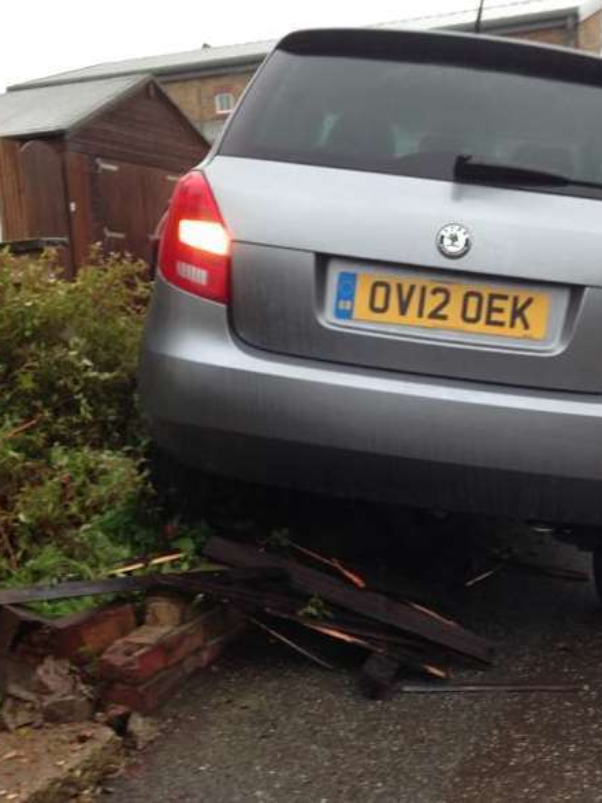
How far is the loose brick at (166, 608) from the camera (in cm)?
319.3
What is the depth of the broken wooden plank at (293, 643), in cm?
340.4
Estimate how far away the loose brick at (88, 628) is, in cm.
295.3
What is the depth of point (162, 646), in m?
3.059
